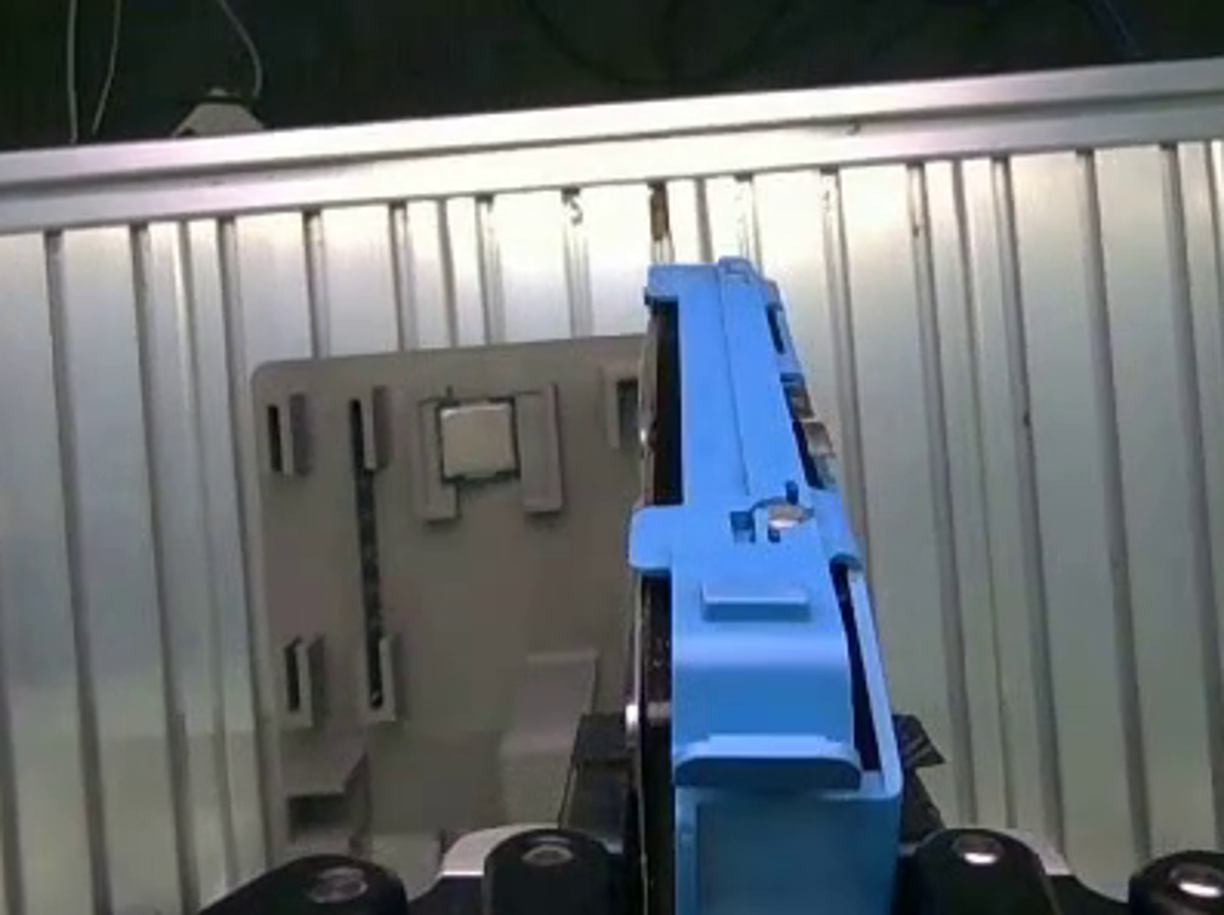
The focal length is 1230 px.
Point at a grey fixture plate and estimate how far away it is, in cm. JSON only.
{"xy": [377, 596], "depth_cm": 54.8}
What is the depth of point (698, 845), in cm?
11.4
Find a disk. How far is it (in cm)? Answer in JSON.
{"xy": [747, 596], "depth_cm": 12.2}
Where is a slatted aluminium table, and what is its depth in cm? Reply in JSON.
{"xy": [1163, 472], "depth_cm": 56.8}
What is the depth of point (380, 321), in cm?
56.4
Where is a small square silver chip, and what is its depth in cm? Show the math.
Position in the image: (479, 435)
Opposite edges: (473, 401), (480, 477)
Size in pixels = √((480 - 473)² + (477 - 401)²) = 76 px
Real size ≈ 3.4 cm
Depth = focal length · real size / size in pixels = 1230 · 3.4 / 76 = 55.0 cm
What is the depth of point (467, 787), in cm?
55.0
